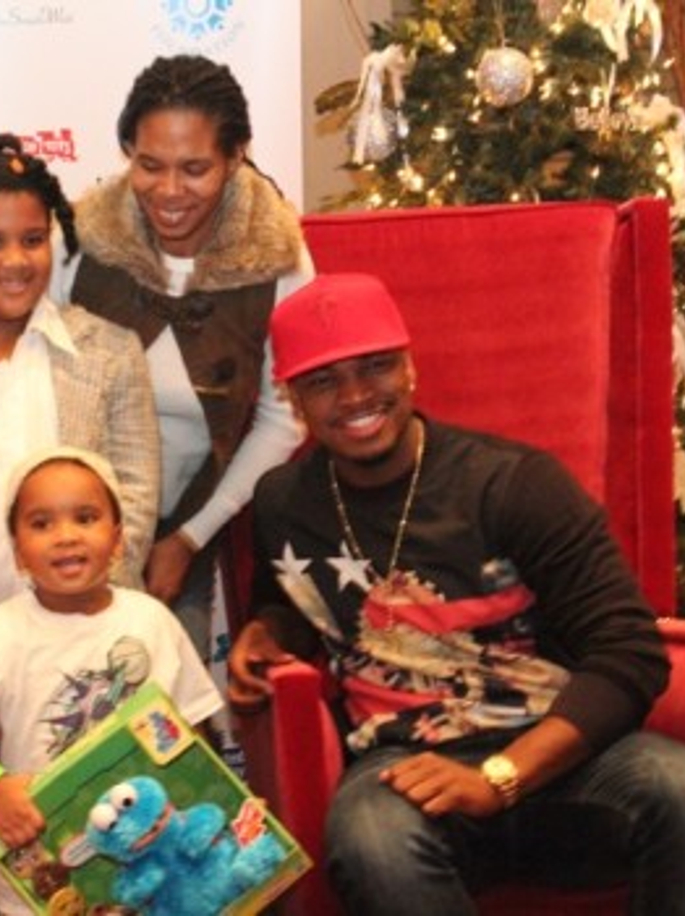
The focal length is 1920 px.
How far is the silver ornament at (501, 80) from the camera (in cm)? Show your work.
Endpoints: (504, 45), (504, 107)
Physical size ≈ 12.4 cm
Size in the image = 107 - 45 = 62 px
Depth = focal length × physical size / size in the image = 1920 × 12.4 / 62 = 384.0 cm
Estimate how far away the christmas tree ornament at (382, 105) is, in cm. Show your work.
Endpoints: (379, 50), (378, 163)
Physical size ≈ 24.3 cm
Size in the image = √((379 - 378)² + (163 - 50)²) = 113 px
Depth = focal length × physical size / size in the image = 1920 × 24.3 / 113 = 412.9 cm
